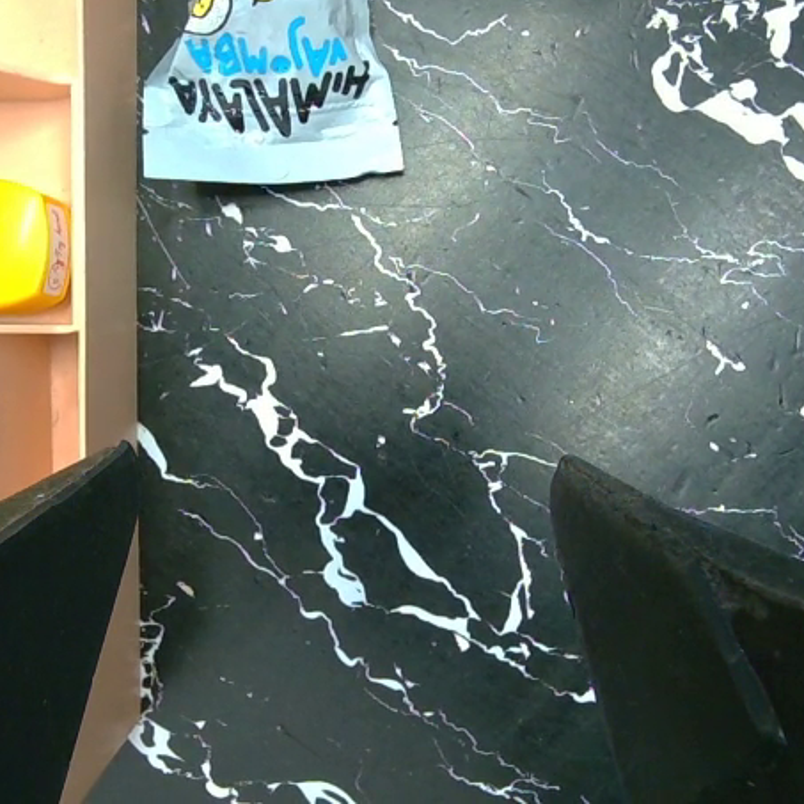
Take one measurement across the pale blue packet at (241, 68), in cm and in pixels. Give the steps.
Real span ≈ 7.9 cm
Endpoints: (155, 68), (384, 68)
Span in the image = 384 - 155 = 229 px
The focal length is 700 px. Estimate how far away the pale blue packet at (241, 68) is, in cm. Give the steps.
Depth = focal length * real span / span in the image = 700 * 7.9 / 229 = 24.1 cm
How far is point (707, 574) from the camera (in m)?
0.09
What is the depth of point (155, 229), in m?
0.26
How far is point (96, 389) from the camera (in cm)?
23.7
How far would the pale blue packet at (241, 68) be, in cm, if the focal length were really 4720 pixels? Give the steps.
Depth = focal length * real span / span in the image = 4720 * 7.9 / 229 = 162.8 cm
